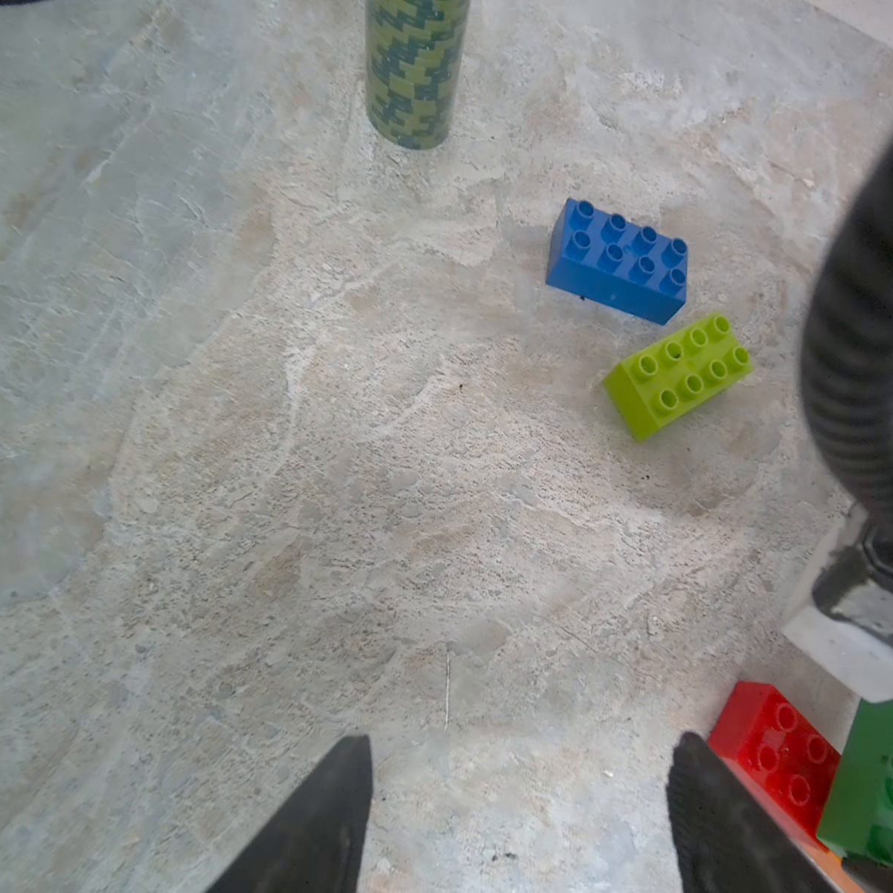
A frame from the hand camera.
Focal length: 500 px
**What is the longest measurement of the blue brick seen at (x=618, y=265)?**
0.063 m

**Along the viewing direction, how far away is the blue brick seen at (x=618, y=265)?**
0.217 m

